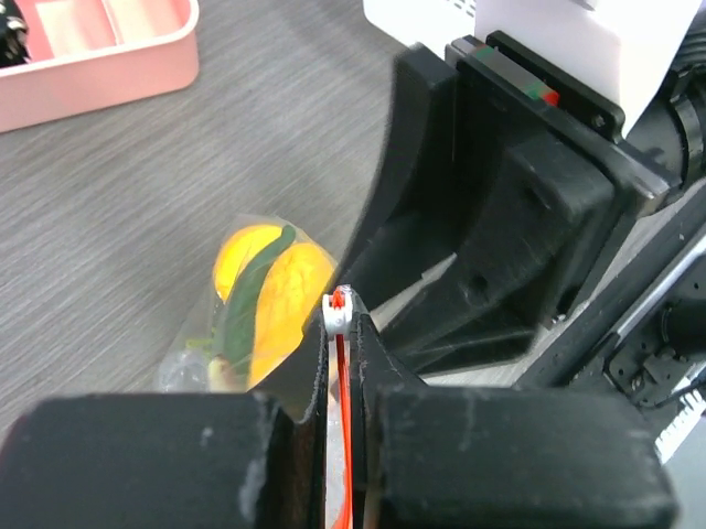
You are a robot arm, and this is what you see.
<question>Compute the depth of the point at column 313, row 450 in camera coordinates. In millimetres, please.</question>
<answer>around 49 millimetres</answer>
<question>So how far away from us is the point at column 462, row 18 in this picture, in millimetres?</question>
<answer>around 343 millimetres</answer>
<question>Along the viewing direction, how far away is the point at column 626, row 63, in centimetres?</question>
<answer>around 10.6 centimetres</answer>
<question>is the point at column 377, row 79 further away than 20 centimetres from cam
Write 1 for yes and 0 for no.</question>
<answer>1</answer>
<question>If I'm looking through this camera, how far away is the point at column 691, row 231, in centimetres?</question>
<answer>around 50.1 centimetres</answer>
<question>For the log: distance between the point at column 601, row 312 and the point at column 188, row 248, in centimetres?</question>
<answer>around 42.2 centimetres</answer>
